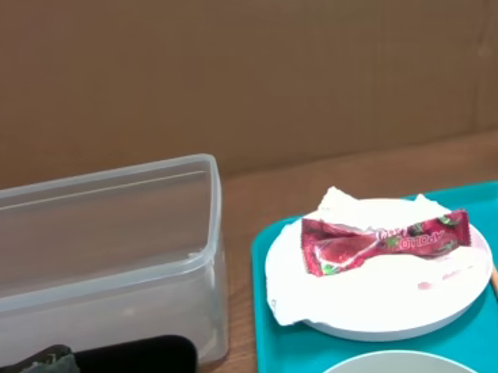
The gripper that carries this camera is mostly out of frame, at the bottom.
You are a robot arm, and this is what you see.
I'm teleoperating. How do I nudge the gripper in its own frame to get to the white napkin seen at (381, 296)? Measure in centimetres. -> 7.0 cm right, 13.7 cm down and 21.0 cm forward
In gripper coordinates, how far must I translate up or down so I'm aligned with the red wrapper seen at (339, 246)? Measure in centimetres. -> 11.2 cm down
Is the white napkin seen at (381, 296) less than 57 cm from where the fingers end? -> yes
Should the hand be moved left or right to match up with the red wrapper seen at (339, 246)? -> right
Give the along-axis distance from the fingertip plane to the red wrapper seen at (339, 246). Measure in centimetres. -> approximately 24.5 cm
